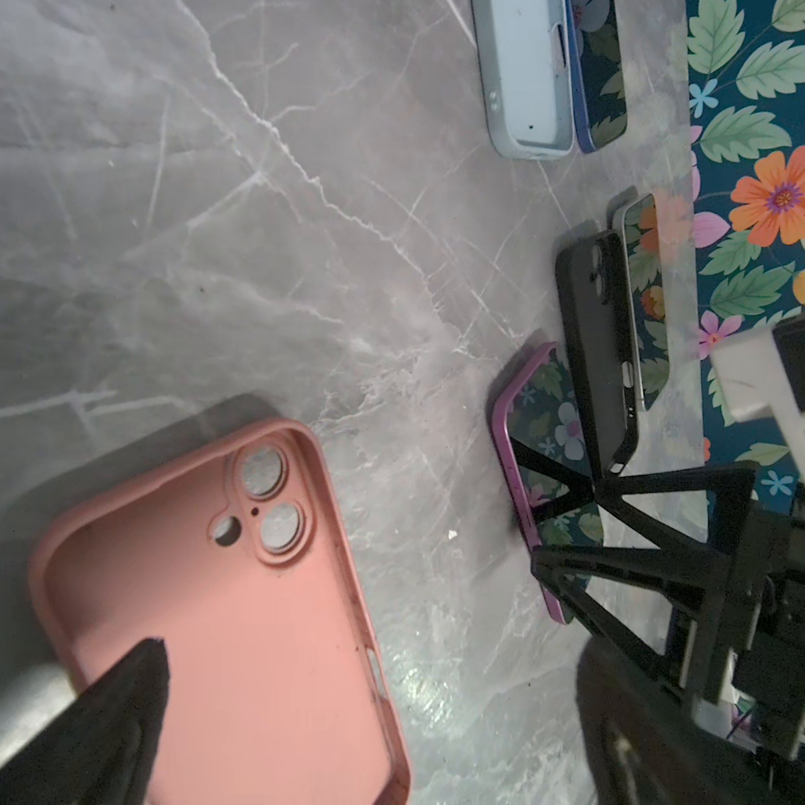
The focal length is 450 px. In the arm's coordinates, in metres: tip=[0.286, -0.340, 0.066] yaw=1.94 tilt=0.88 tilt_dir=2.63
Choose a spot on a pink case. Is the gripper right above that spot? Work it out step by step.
Pink case: at (279, 728)
Going straight down, the gripper lands at: (250, 599)
Offset right in the image ≈ 0.012 m
Offset up in the image ≈ -0.041 m
Image right, in the arm's axes = (cos(yaw), sin(yaw)) = (cos(1.94), sin(1.94)) = (-0.361, 0.933)
Image up, in the arm's axes = (-sin(yaw), cos(yaw)) = (-0.933, -0.361)
Move = offset right · image right + offset up · image up = 0.012 · (-0.361, 0.933) + (-0.041) · (-0.933, -0.361) = (0.034, 0.026) m
Goal = tip + move = (0.286, -0.340) + (0.034, 0.026) = (0.320, -0.314) m
Distance to move = √(0.034² + 0.026²) = 0.043 m
Lined up (within 0.02 m)? 0.043 ≥ 0.02, so no
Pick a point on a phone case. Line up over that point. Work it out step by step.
Phone case: at (592, 31)
Going straight down, the gripper lands at: (250, 599)
Offset right in the image ≈ 0.214 m
Offset up in the image ≈ 0.275 m
Image right, in the arm's axes = (cos(yaw), sin(yaw)) = (cos(1.94), sin(1.94)) = (-0.361, 0.933)
Image up, in the arm's axes = (-sin(yaw), cos(yaw)) = (-0.933, -0.361)
Move = offset right · image right + offset up · image up = 0.214 · (-0.361, 0.933) + 0.275 · (-0.933, -0.361) = (-0.334, 0.100) m
Goal = tip + move = (0.286, -0.340) + (-0.334, 0.100) = (-0.048, -0.240) m
Distance to move = √((-0.334)² + 0.100²) = 0.349 m
Already lined up (within 0.02 m)? 0.349 ≥ 0.02, so no
